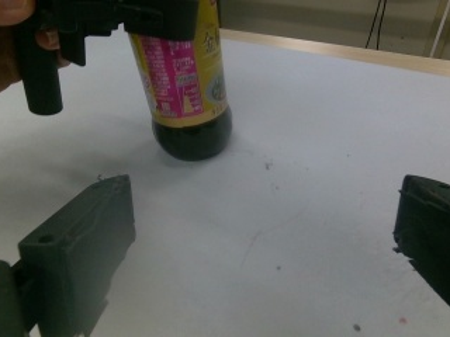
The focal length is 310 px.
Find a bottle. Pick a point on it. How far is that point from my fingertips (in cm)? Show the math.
Where the fingertips would meet: at (259, 186), depth ≈ 11.2 cm
Bottle: at (179, 65), depth ≈ 19.2 cm
Ahead = object depth − fingertip depth = 19.2 − 11.2 = 8.0 cm
Right of the fingertips ≈ -4.4 cm
Down from the fingertips ≈ -7.1 cm
Straight-line distance = √(ahead² + right² + down²) = √(8.0² + (-4.4)² + (-7.1)²) = 11.6 cm
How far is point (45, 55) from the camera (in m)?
0.205
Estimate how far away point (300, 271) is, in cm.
16.4
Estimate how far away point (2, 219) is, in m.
0.214
